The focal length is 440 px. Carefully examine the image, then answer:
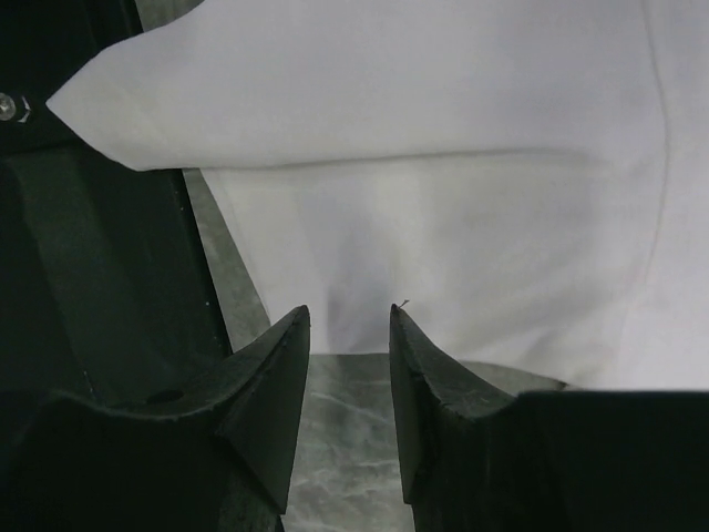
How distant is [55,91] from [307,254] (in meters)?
0.112

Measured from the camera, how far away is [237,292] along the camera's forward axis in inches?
7.37

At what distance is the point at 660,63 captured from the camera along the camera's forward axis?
0.525 feet

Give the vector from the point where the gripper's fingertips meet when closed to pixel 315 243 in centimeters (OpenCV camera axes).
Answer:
(-1.5, -2.7, 3.2)

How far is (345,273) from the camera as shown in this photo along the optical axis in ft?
0.601

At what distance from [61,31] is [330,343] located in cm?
15.7

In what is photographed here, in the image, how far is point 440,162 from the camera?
0.171 m

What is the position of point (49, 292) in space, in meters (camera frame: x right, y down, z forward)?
(-0.135, 0.012, 0.185)

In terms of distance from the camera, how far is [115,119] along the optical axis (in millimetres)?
150

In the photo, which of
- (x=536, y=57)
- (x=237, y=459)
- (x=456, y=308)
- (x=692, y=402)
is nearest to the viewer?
(x=692, y=402)

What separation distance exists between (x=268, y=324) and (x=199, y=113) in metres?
0.089

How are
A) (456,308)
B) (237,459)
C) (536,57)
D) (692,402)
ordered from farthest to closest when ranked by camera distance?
(456,308) → (536,57) → (237,459) → (692,402)

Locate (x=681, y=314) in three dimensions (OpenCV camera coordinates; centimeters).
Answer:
(13.5, 2.1, 18.2)

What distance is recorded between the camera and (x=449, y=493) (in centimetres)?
6.1

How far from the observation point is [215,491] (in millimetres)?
64

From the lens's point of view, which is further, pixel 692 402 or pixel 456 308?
pixel 456 308

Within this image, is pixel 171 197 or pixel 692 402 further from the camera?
pixel 171 197

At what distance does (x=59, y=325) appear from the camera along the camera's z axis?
188 millimetres

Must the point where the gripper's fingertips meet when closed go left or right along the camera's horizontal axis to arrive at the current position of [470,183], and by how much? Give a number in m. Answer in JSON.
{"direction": "right", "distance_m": 0.048}

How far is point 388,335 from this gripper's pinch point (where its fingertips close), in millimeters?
45

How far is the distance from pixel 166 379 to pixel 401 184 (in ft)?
0.442

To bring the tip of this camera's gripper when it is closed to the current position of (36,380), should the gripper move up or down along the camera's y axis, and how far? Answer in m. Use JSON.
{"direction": "down", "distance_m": 0.034}

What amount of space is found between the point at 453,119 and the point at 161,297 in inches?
5.56

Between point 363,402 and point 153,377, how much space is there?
0.095 metres

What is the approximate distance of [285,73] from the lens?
0.165m

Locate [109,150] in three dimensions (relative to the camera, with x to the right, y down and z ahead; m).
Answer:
(-0.092, -0.041, 0.157)

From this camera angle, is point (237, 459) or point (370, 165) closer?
point (237, 459)
